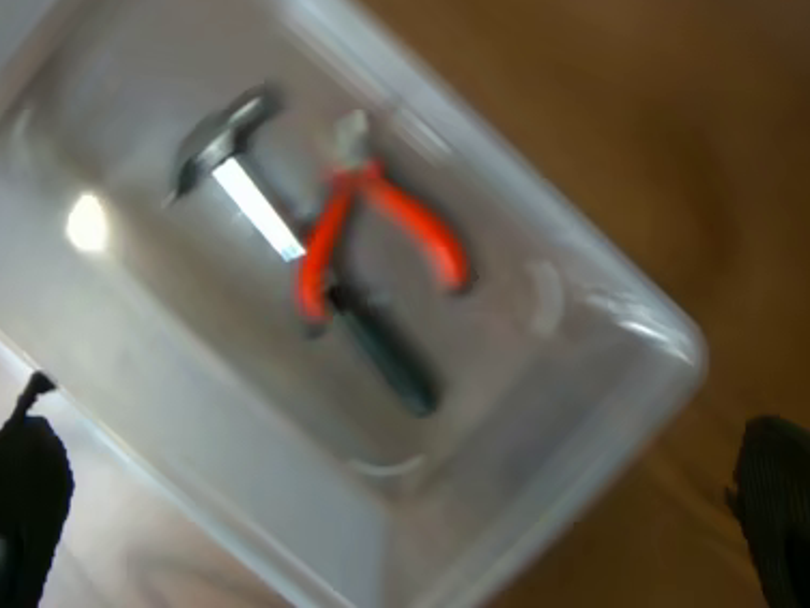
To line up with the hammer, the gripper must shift left.
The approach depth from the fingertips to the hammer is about 26 centimeters.
